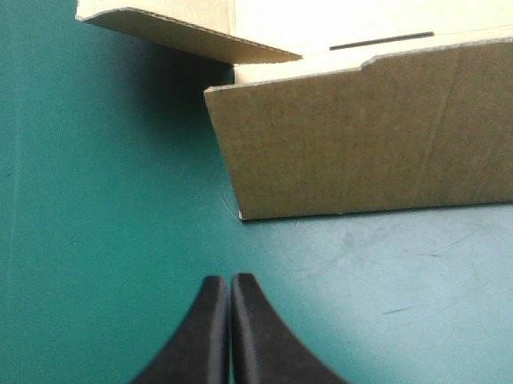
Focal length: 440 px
gripper approach offset of the box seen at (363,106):
7 centimeters
the box sideways distance from gripper:
Right: 5 centimeters
